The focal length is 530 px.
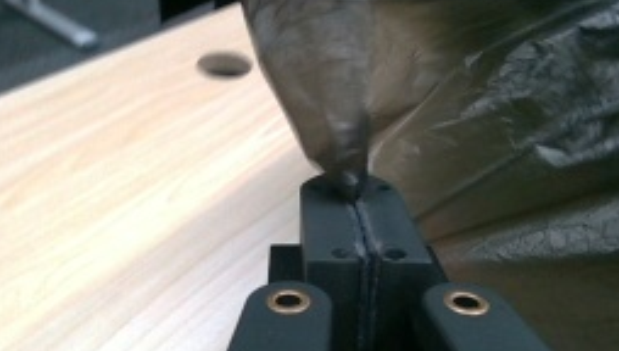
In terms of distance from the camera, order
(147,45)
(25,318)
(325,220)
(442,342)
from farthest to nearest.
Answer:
1. (147,45)
2. (25,318)
3. (325,220)
4. (442,342)

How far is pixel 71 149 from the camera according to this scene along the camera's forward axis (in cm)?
36.8

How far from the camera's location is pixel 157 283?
11.38 inches

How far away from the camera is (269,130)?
41.5cm

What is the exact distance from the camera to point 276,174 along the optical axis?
1.227ft

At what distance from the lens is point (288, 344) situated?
0.199 ft

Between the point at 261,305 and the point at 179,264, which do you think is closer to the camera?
the point at 261,305

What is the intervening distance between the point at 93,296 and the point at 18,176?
0.118m

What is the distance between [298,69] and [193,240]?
0.229m

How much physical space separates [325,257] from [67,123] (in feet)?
1.201

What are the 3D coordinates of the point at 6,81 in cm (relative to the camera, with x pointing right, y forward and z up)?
(-92.3, 158.1, 28.5)

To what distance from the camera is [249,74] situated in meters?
0.478

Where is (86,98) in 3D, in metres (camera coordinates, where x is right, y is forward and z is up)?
(-0.179, 0.419, 0.061)

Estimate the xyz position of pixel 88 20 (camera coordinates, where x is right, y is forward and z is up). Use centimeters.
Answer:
(-81.9, 194.3, 57.4)

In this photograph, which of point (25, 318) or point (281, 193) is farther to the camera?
point (281, 193)

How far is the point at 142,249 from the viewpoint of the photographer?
306 millimetres

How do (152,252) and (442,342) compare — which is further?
(152,252)

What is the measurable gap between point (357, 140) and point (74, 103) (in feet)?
1.218

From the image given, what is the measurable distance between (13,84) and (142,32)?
503 mm

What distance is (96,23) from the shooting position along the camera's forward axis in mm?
1938

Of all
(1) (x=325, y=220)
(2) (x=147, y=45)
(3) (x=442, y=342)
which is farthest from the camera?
(2) (x=147, y=45)

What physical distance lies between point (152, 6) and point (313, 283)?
2.230 meters

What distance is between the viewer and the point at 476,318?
66mm
